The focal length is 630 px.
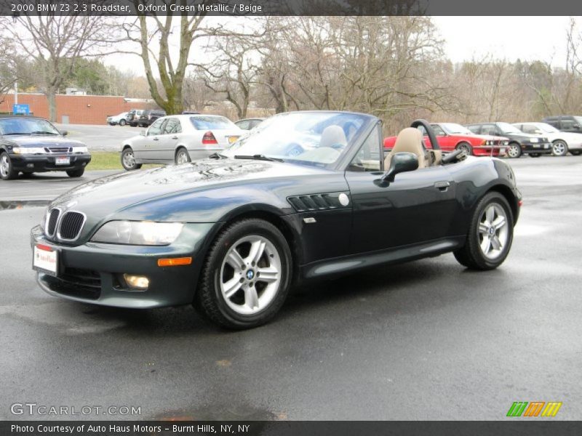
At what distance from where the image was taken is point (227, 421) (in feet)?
9.63

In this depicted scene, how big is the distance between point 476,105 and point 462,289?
3829 centimetres

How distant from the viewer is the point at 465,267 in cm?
620

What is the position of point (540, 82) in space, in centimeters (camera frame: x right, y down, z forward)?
(2079, -1132, 5297)

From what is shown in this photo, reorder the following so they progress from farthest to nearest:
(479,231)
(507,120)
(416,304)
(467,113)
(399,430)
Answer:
(507,120) > (467,113) > (479,231) > (416,304) > (399,430)

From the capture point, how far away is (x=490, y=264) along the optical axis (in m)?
6.00

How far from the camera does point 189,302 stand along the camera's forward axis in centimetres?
397

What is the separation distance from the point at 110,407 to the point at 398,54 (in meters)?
26.0

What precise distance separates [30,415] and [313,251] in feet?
7.20

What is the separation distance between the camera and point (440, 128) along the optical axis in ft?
85.8

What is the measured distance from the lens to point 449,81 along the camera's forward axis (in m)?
31.0

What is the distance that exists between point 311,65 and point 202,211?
79.7 ft

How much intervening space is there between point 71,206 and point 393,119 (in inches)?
1107

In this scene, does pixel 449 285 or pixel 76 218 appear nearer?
pixel 76 218

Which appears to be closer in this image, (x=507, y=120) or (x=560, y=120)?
(x=560, y=120)

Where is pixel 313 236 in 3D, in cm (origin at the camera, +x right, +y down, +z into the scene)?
(16, 13, 451)

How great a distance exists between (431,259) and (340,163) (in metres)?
2.21

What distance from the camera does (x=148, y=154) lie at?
1812 cm

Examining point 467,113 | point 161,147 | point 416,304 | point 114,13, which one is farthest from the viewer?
point 467,113

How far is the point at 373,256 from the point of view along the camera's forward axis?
495 cm

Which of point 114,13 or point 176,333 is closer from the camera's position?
point 176,333

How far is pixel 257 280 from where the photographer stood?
14.0 ft

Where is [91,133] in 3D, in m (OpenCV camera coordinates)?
(-14.96, -6.35, 47.56)
